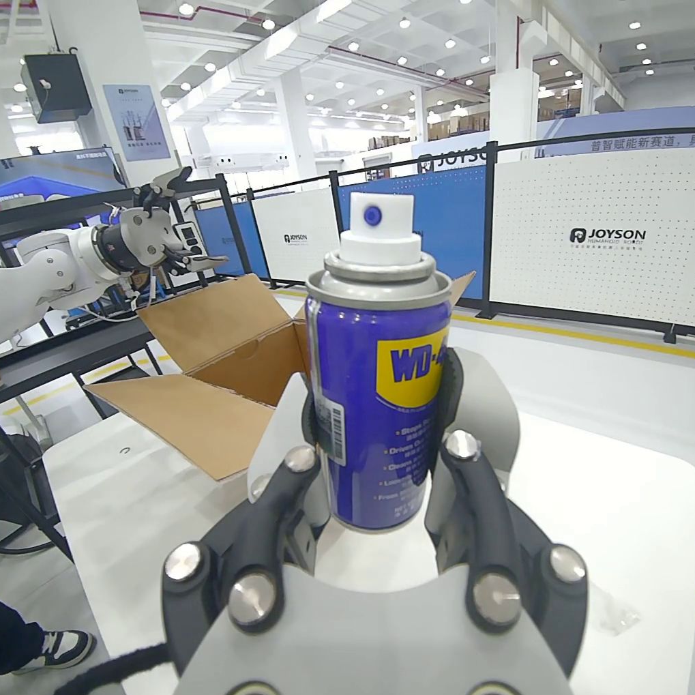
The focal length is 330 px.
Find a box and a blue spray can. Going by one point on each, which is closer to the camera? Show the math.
Box: at (237, 348), depth: about 55.1 cm
Blue spray can: at (376, 303), depth: about 8.1 cm
Depths: 8.1 < 55.1
Closer: blue spray can
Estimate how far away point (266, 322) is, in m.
0.596
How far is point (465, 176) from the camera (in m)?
2.098
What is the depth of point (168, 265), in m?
0.444
